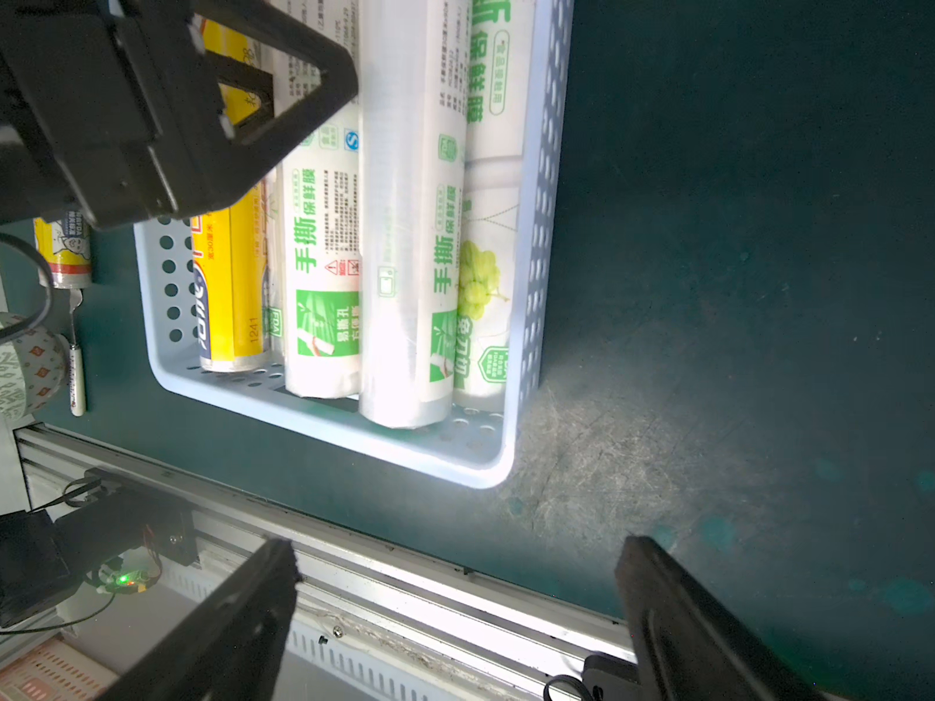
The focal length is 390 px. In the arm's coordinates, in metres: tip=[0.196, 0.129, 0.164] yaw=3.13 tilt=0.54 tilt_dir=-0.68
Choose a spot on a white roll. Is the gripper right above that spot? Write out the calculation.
White roll: pixel (412, 35)
Going straight down, the gripper lands at: (565, 401)
Error right in the image ≈ -0.052 m
Error up in the image ≈ 0.153 m
Image right, in the arm's axes = (cos(yaw), sin(yaw)) = (cos(3.13), sin(3.13)) = (-1.000, 0.012)
Image up, in the arm's axes = (-sin(yaw), cos(yaw)) = (-0.012, -1.000)
Move = error right * image right + error up * image up = -0.052 * (-1.000, 0.012) + 0.153 * (-0.012, -1.000) = (0.050, -0.154) m
Goal = tip + move = (0.196, 0.129) + (0.050, -0.154) = (0.246, -0.025) m
Distance to move = sqrt(0.050^2 + (-0.154)^2) = 0.162 m
Lined up (within 0.02 m)? 0.162 >= 0.02, so no
